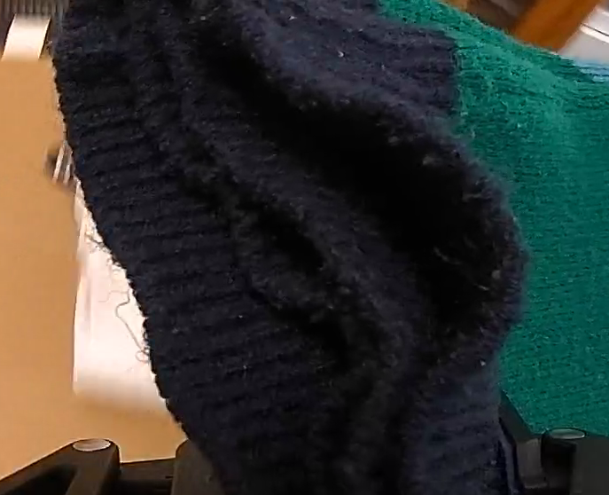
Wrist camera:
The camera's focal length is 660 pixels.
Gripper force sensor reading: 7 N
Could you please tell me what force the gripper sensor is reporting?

7 N

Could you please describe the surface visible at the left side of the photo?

It is a plain, smooth-looking tan surface.

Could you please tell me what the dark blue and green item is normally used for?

It looks like a piece of clothing, normally worn to keep warm.

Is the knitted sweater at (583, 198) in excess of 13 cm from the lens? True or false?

True

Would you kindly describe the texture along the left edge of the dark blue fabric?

It has a ribbed knit texture with rows of raised ridges.

